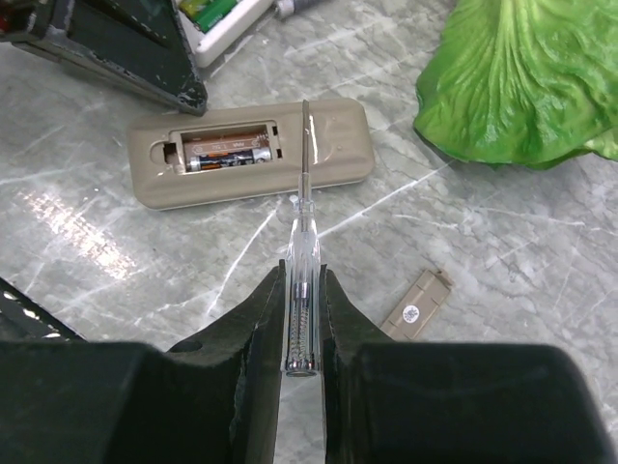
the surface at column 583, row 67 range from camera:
17 cm
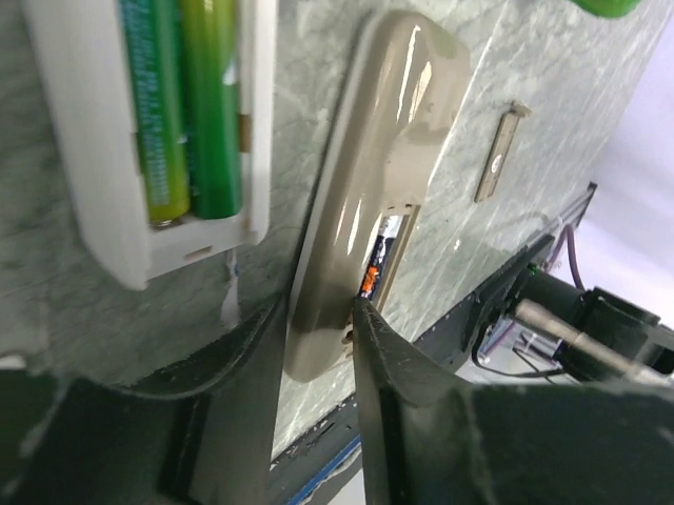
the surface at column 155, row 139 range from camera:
7 cm
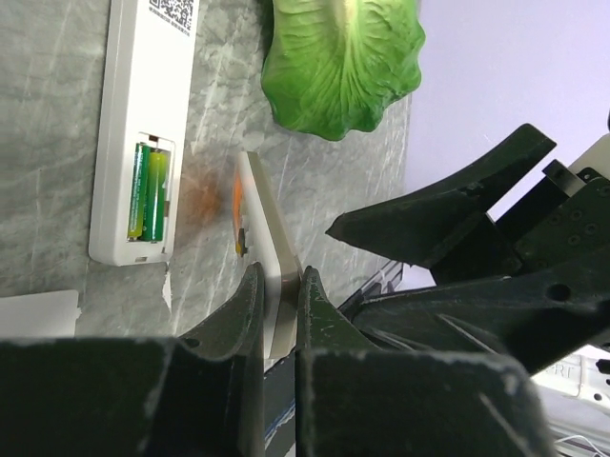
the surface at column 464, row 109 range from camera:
70 cm
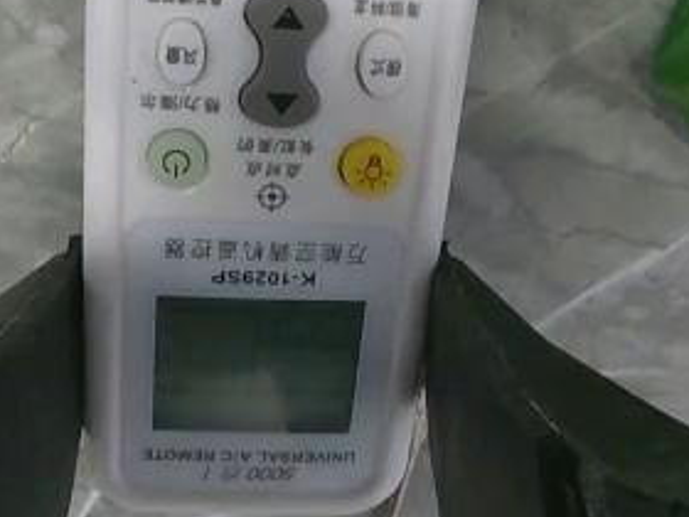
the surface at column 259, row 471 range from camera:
14 cm
